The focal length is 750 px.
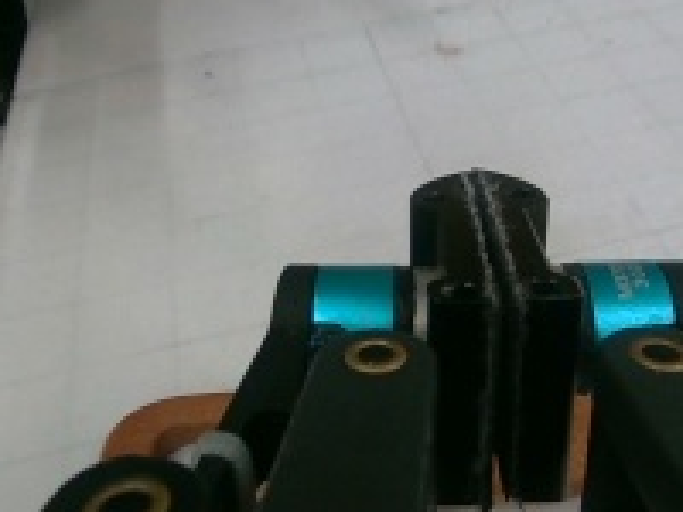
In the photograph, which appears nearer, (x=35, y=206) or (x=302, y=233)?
(x=302, y=233)

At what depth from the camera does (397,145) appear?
21.5 cm

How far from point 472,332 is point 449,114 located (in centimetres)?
15.8

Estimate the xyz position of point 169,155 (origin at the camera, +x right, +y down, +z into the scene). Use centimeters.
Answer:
(-5.1, -3.0, 22.4)

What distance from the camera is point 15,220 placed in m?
0.212

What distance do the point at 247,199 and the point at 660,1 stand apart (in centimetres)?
16.5

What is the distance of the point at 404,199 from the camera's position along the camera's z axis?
0.651 ft

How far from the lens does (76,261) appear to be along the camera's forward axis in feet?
0.648

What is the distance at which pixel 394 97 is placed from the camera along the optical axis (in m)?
0.231

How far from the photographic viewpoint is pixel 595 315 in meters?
0.073

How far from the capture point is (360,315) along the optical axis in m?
0.074

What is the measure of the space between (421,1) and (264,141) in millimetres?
93

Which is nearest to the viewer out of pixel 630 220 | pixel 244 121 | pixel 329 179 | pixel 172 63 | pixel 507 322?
pixel 507 322

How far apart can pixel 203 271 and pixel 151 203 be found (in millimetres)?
33

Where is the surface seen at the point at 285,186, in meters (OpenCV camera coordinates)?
(-0.015, -0.020, 0.208)

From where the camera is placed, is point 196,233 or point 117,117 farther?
point 117,117

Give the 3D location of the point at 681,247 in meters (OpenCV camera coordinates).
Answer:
(0.082, -0.002, 0.175)

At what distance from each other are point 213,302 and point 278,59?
0.348 ft

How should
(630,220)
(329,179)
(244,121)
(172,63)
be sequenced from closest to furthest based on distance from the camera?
1. (630,220)
2. (329,179)
3. (244,121)
4. (172,63)

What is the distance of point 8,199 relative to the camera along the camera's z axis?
219 millimetres

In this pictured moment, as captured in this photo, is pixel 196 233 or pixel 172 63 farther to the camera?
pixel 172 63

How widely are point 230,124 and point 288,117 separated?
18mm

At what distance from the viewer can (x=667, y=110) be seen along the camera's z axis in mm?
211
